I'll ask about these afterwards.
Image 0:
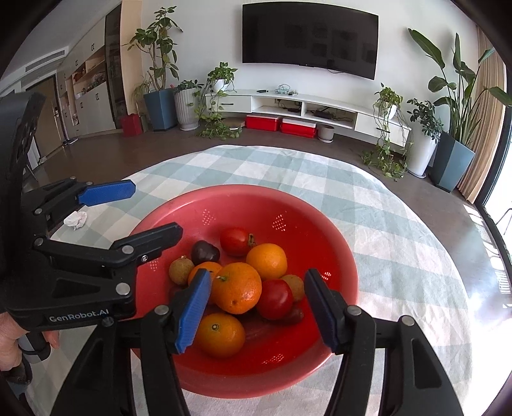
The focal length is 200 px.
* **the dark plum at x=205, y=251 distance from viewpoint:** 186 mm
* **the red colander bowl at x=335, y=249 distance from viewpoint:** 154 mm
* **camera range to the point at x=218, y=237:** 220 mm
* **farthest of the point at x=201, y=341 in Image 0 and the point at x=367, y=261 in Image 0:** The point at x=367, y=261 in Image 0
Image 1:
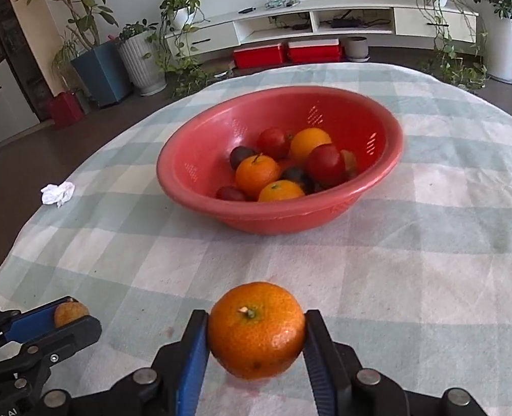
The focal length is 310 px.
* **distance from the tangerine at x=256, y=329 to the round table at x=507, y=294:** 172 mm
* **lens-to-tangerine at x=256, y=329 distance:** 104 mm
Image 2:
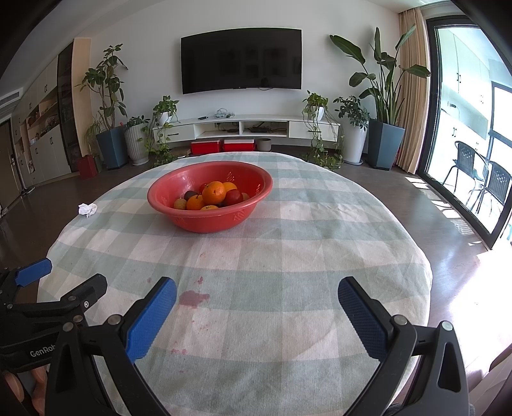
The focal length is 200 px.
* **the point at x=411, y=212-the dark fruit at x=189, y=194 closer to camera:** The dark fruit at x=189, y=194
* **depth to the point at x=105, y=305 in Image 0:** 61 mm
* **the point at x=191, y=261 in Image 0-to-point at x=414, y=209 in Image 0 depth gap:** 877 mm
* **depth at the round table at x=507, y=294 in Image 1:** 149 mm
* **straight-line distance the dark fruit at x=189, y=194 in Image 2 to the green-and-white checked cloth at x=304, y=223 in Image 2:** 200 mm
